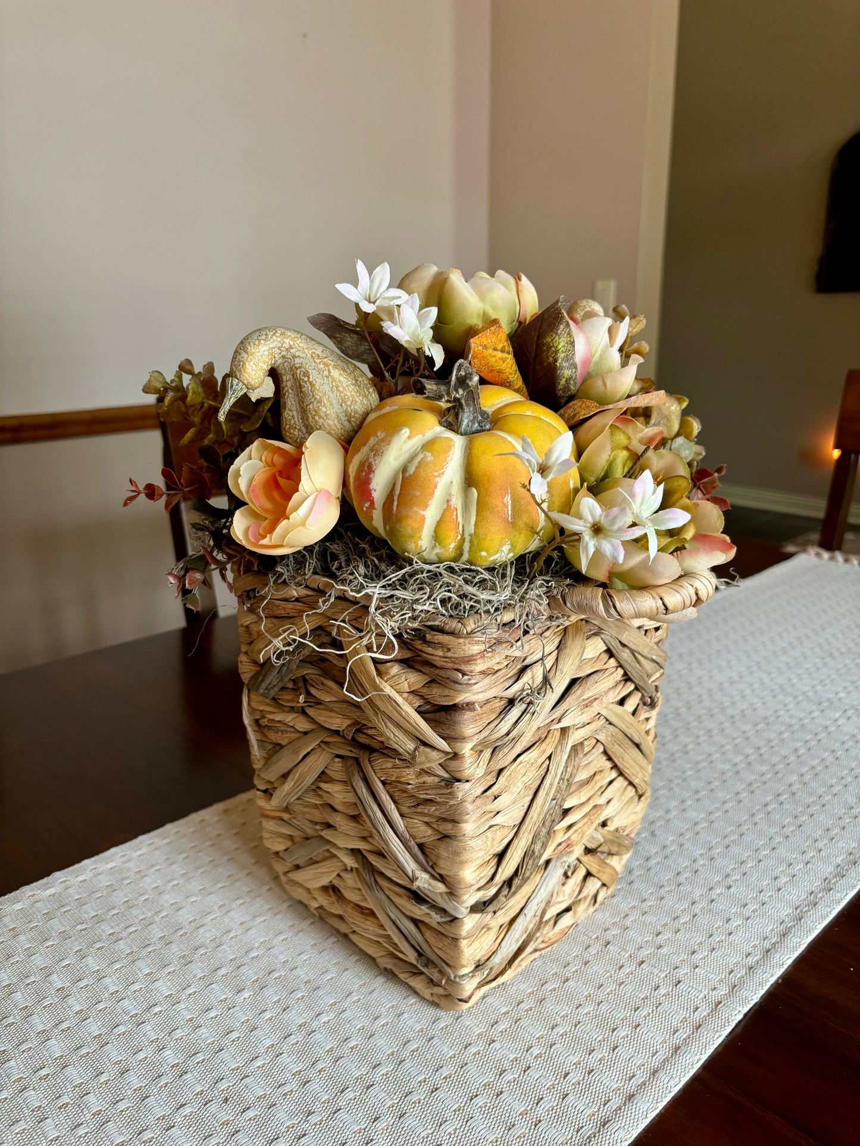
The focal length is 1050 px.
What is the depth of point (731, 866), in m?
0.673
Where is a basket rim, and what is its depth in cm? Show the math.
Position in the image: (559, 604)
Endpoints: (238, 594), (706, 600)
Span in the image = sqrt((706 - 238)^2 + (600 - 594)^2) = 468 px
Real span ≈ 22.9 cm
Distance from the camera = focal length * real span / span in the image = 1050 * 22.9 / 468 = 51.4 cm
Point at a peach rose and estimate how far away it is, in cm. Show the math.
Position in the image: (287, 493)
Endpoints: (244, 546), (332, 438)
Span in the image = sqrt((332 - 244)^2 + (546 - 438)^2) = 139 px
Real span ≈ 7.0 cm
Distance from the camera = focal length * real span / span in the image = 1050 * 7.0 / 139 = 52.9 cm
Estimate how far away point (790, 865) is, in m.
0.672
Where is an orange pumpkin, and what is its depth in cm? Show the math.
Position in the image: (455, 478)
Endpoints: (345, 473), (577, 485)
Span in the image = sqrt((577 - 345)^2 + (485 - 473)^2) = 232 px
Real span ≈ 11.2 cm
Distance from the camera = focal length * real span / span in the image = 1050 * 11.2 / 232 = 50.7 cm
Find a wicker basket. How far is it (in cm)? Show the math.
Position in the image: (456, 772)
Endpoints: (264, 828), (656, 714)
Span in the image = sqrt((656 - 264)^2 + (828 - 714)^2) = 408 px
Real span ≈ 22.2 cm
Distance from the camera = focal length * real span / span in the image = 1050 * 22.2 / 408 = 57.1 cm
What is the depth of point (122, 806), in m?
0.771
